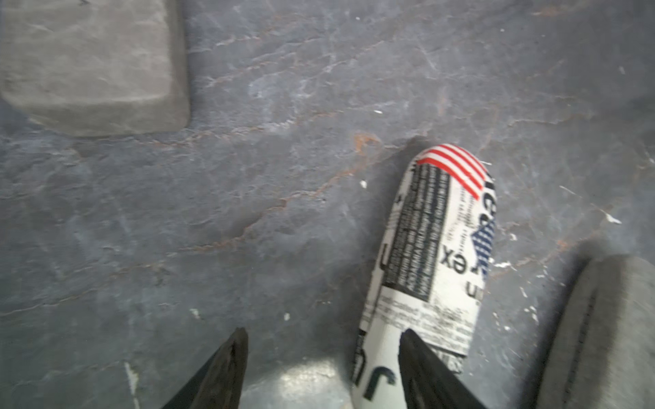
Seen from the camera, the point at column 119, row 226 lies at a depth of 12.5 cm.
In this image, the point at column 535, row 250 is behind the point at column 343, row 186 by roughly 2.5 cm.
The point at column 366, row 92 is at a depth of 16.7 cm.
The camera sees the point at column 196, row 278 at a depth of 12.9 cm.
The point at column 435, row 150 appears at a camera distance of 14.2 cm.
